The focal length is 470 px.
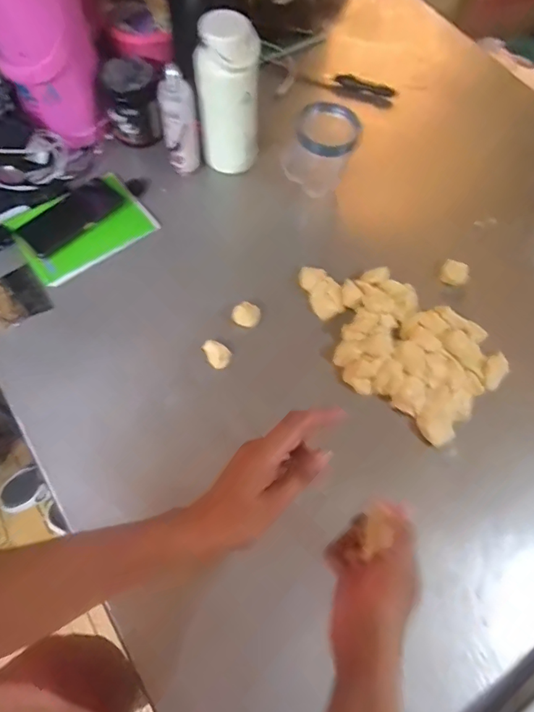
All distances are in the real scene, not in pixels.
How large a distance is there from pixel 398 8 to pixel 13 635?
1413mm

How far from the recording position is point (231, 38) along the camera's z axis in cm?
64.9

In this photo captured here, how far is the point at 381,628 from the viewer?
36.4 centimetres

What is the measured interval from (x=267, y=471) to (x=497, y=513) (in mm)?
404

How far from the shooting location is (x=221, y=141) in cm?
78.3

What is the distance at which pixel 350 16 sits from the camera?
1.15 metres

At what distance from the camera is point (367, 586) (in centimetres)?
38.3

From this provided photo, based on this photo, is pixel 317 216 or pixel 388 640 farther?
pixel 317 216

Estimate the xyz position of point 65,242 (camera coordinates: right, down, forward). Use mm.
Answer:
(-328, -184, 755)

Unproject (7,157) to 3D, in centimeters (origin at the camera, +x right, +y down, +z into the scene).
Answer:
(-42.2, -32.2, 75.7)

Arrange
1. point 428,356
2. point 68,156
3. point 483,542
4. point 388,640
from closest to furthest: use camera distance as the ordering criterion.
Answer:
point 388,640, point 483,542, point 428,356, point 68,156

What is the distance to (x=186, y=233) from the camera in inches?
34.32

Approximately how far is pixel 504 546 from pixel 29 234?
2.827 ft

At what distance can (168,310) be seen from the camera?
922mm

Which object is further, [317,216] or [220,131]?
[317,216]

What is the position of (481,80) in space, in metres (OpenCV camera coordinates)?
(0.465, -0.597, 1.009)

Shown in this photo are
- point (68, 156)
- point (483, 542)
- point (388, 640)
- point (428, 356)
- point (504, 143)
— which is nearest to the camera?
point (388, 640)

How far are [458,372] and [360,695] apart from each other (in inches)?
18.57

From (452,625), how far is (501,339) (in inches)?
18.38

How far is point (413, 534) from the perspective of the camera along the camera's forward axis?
1.289 feet

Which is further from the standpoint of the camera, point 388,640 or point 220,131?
point 220,131

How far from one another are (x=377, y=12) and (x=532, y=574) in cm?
125.2

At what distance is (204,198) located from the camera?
853 mm
